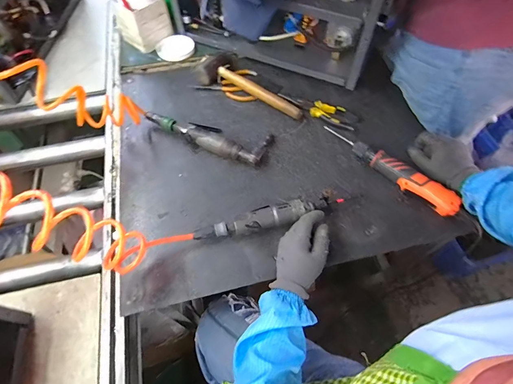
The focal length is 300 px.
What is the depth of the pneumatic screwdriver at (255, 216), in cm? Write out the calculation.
Opposite edges: (193, 237), (334, 200)
Physical size across the line of sight ≈ 27.8 cm
Apparent size = sqrt((334 - 193)^2 + (237 - 200)^2) = 146 px
Depth = focal length * physical size / apparent size = 300 * 27.8 / 146 = 57.1 cm
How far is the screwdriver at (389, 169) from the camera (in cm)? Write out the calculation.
Opposite edges: (324, 126), (458, 212)
Physical size across the line of sight ≈ 33.1 cm
Apparent size = sqrt((458 - 324)^2 + (212 - 126)^2) = 159 px
Depth = focal length * physical size / apparent size = 300 * 33.1 / 159 = 62.5 cm
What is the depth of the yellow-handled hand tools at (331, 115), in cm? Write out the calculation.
Opposite edges: (300, 107), (349, 121)
Physical size across the line of sight ≈ 12.1 cm
Apparent size = sqrt((349 - 300)^2 + (121 - 107)^2) = 51 px
Depth = focal length * physical size / apparent size = 300 * 12.1 / 51 = 71.2 cm
